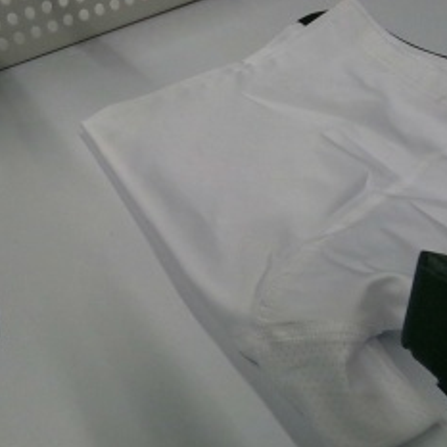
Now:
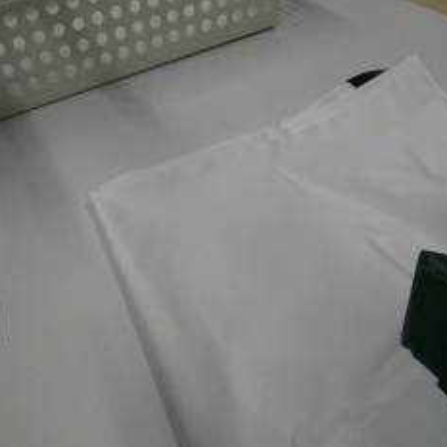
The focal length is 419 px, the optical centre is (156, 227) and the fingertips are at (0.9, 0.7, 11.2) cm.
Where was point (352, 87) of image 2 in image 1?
[301, 25]
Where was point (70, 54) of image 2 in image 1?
[51, 10]
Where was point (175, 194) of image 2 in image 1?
[157, 117]
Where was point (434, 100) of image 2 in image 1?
[369, 31]
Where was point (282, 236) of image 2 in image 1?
[251, 140]
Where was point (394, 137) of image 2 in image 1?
[338, 61]
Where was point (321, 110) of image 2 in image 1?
[277, 46]
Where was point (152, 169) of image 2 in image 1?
[135, 101]
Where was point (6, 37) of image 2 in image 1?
out of view
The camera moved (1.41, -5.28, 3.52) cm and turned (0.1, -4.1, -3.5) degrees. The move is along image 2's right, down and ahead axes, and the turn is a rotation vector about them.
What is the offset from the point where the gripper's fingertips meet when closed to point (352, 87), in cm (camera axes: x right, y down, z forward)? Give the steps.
In image 1: (301, 25)
Lens distortion: small
With the camera's turn undone = (301, 25) rotated by (-0.1, 4.1, 3.5) degrees = (348, 30)
Disparity in y = 30 − 87 = -57 px
Pixels from centre = 30 − 227 = -197 px
Depth = (focal length × move down − pixels from centre × move ahead) / disparity = (419 × (-5.28) − (-197) × 3.52) / (-57) = (-2212.32 − (-693.44)) / (-57) = -1518.88 / (-57) = 26.6 cm
Right of the camera ≈ 12.6 cm
Down from the camera ≈ -9.1 cm
From the fingertips = (right, down, depth) − fingertips = (12.6, -9.1, 26.6) − (0.9, 0.7, 11.2) = (11.7, -9.8, 15.4) cm
Would closing now pinch that exact spot? no
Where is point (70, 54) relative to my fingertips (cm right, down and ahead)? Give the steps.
In image 1: (51, 10)
Lens distortion: small
With the camera's turn undone = (51, 10) rotated by (-0.1, 4.1, 3.5) degrees = (96, 9)
Disparity in y = 9 − 54 = -45 px
Pixels from centre = 9 − 227 = -218 px
Depth = (focal length × move down − pixels from centre × move ahead) / disparity = (419 × (-5.28) − (-218) × 3.52) / (-45) = (-2212.32 − (-767.36)) / (-45) = -1444.96 / (-45) = 32.1 cm
Right of the camera ≈ -6.7 cm
Down from the camera ≈ -13.3 cm
From the fingertips = (right, down, depth) − fingertips = (-6.7, -13.3, 32.1) − (0.9, 0.7, 11.2) = (-7.6, -14.0, 20.9) cm
Would closing now pinch that exact spot? no
